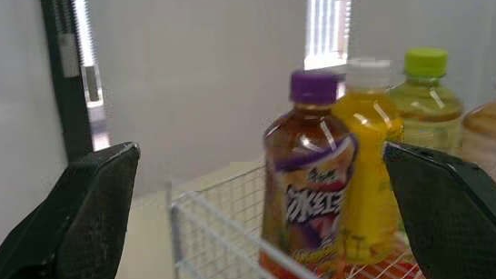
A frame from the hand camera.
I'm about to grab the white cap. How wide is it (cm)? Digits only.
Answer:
2.9
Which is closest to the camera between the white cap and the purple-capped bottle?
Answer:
purple-capped bottle
